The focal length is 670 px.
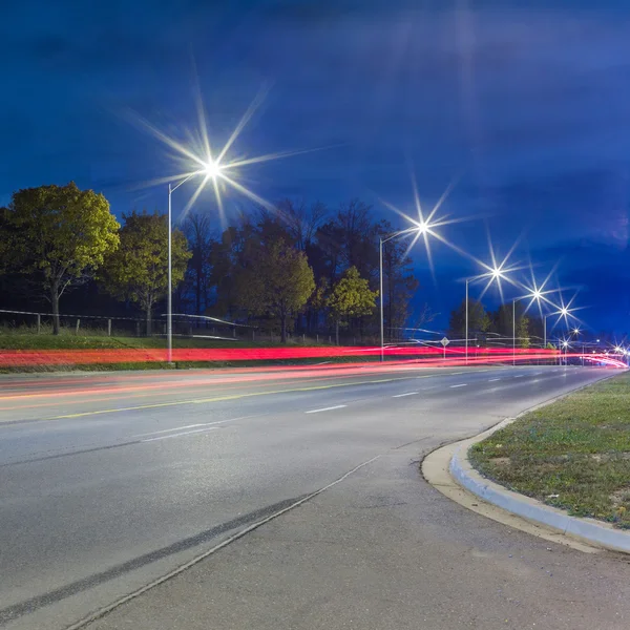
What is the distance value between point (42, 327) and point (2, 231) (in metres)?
6.19

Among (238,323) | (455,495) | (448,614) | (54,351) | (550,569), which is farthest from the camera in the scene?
(238,323)

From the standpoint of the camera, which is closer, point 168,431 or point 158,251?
point 168,431

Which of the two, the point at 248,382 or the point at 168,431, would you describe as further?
the point at 248,382

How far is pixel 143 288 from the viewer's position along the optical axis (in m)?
45.1

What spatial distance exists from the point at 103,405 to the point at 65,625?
1307 cm

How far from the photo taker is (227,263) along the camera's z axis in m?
63.0

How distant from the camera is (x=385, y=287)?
7606 cm

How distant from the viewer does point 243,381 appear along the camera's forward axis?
86.8ft

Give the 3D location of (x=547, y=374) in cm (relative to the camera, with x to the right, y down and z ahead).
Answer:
(1378, 351, 3978)

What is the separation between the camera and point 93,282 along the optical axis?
61906mm

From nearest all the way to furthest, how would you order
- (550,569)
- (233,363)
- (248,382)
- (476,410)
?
1. (550,569)
2. (476,410)
3. (248,382)
4. (233,363)

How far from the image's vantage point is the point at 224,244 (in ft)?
214

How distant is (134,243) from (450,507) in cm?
4063

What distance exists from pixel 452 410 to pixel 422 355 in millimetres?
54245

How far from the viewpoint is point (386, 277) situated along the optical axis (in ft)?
249

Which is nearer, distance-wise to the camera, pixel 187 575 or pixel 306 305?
pixel 187 575

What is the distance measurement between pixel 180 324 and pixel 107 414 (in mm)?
41806

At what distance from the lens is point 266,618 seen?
396 cm

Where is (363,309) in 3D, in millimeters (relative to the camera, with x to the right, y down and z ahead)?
(4722, -558, 64938)

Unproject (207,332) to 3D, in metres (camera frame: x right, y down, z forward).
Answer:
(-8.95, 1.44, 55.81)

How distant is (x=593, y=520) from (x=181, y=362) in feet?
113

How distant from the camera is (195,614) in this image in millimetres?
4012
